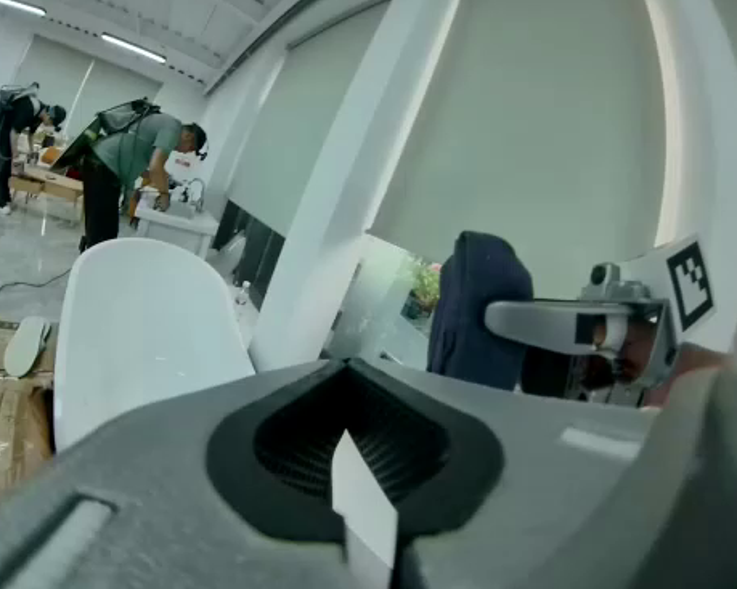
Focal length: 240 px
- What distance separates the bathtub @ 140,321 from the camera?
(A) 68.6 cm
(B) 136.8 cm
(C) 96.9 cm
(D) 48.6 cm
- (C)
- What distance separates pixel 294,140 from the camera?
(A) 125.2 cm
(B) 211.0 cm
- (A)
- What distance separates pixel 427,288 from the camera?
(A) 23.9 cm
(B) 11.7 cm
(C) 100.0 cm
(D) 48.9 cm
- (C)
